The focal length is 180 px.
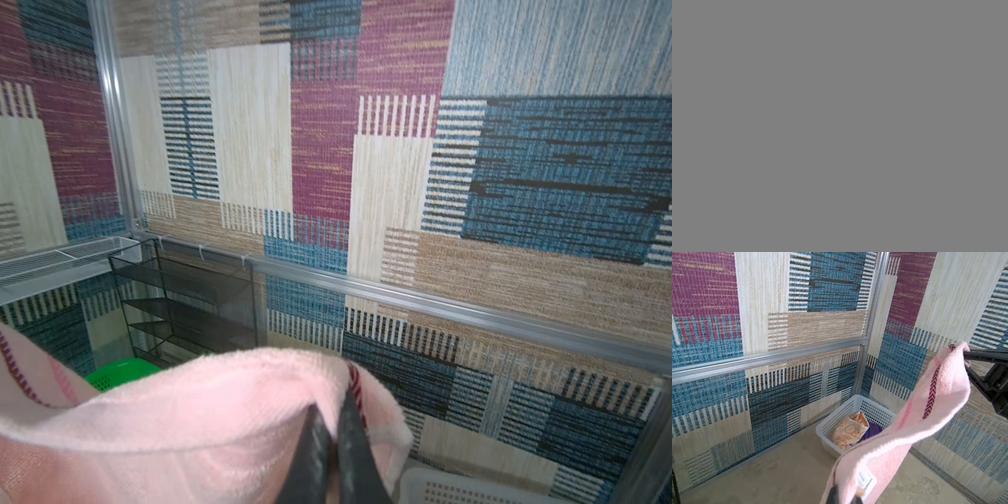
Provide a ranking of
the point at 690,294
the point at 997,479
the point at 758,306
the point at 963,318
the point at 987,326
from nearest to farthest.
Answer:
the point at 690,294 → the point at 758,306 → the point at 987,326 → the point at 963,318 → the point at 997,479

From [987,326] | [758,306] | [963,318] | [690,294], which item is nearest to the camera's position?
[690,294]

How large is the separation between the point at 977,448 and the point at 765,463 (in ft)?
2.606

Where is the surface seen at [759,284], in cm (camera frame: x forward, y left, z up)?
(47.8, 21.3, 23.0)

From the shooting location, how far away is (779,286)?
51.3cm

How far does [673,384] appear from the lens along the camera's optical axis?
0.422 m

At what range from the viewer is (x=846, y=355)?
34.50 inches

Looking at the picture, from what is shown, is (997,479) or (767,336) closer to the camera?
(767,336)

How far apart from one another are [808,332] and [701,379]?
345 millimetres

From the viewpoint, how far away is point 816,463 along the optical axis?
28.15 inches

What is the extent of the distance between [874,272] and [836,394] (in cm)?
56.5

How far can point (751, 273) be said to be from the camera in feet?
1.486

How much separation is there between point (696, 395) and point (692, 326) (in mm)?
185

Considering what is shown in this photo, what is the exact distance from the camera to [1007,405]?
223 mm

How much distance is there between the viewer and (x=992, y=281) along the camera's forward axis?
508 millimetres

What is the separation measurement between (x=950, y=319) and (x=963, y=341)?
8.0cm

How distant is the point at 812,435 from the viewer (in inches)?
32.52

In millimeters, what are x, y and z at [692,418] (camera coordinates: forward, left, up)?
(528, 422, -110)

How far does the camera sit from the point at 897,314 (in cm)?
75.1

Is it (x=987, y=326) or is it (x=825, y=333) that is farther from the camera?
(x=825, y=333)

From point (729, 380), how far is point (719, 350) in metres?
0.096

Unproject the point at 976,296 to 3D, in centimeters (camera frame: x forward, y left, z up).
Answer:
(54.2, -42.6, 23.7)

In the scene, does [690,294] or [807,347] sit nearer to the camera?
[690,294]
